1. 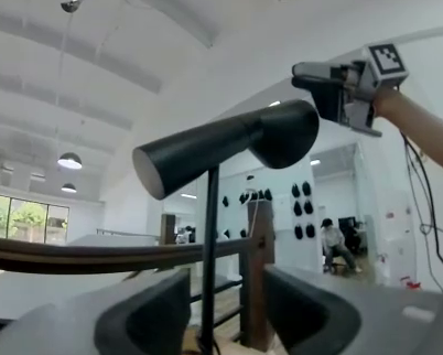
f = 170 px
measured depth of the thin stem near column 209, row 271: 0.14 m
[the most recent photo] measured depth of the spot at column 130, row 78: 2.63 m
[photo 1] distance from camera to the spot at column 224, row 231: 3.75 m
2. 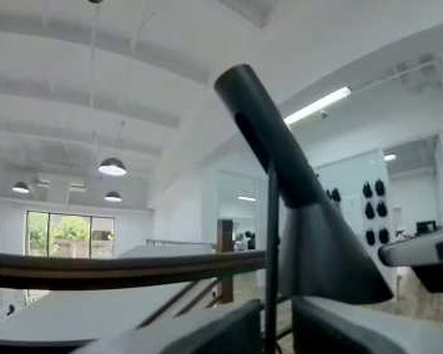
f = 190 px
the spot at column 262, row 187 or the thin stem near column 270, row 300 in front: the thin stem near column 270, row 300
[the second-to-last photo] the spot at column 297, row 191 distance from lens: 2.95 m
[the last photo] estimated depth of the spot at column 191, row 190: 3.81 m
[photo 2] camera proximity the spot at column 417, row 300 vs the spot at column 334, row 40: the spot at column 334, row 40
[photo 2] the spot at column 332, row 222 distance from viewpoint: 0.15 m
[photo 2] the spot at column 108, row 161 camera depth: 3.47 m
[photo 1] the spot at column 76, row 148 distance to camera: 4.17 m
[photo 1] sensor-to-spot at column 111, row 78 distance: 2.61 m
